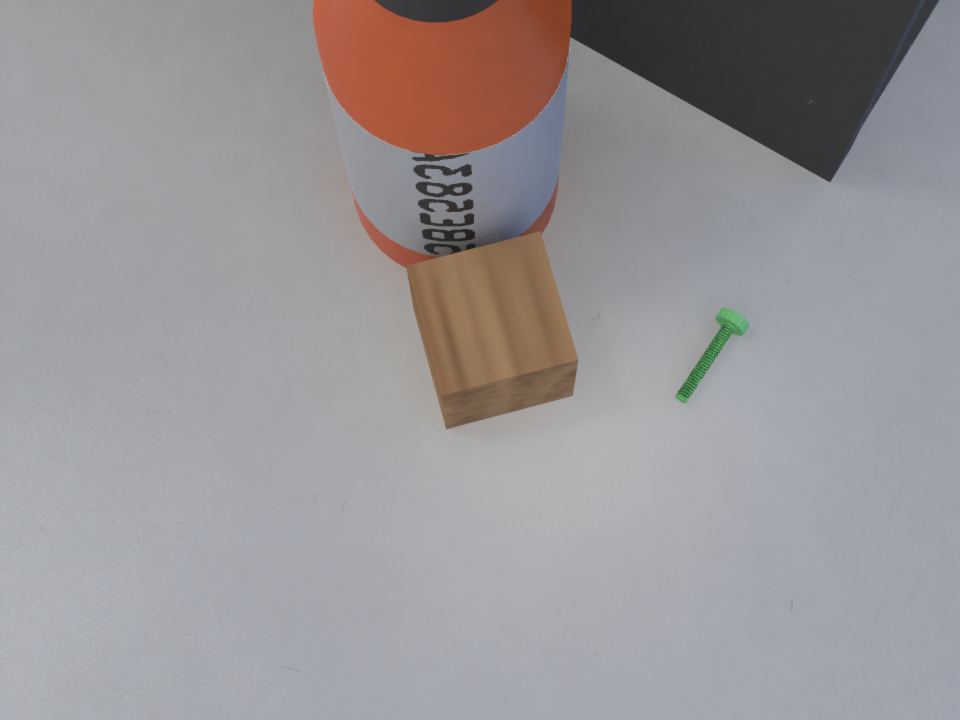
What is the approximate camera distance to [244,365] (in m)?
0.370

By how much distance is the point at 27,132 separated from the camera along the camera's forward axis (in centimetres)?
38.6

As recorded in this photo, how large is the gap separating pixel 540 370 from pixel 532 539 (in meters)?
0.041

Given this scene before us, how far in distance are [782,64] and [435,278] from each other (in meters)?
0.084

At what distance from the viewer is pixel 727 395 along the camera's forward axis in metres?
0.366

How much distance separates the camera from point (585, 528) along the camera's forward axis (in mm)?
359

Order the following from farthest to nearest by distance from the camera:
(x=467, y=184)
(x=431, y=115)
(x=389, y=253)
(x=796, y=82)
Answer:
(x=389, y=253), (x=796, y=82), (x=467, y=184), (x=431, y=115)

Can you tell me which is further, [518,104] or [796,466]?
[796,466]

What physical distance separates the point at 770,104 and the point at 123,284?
0.489 ft

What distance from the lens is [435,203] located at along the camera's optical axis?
1.082 feet

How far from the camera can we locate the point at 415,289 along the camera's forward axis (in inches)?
13.53

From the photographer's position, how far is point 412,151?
1.006 feet

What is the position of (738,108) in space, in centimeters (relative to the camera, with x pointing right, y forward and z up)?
(5.8, 37.4, 5.6)

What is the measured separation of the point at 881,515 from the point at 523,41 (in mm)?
138

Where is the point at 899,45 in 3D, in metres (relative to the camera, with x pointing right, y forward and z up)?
(0.080, 0.319, 0.060)

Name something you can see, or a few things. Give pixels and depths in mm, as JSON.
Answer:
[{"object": "block", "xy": [493, 329], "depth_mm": 341}]

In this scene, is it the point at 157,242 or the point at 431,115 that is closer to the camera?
the point at 431,115

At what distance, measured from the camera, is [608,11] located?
1.209 feet
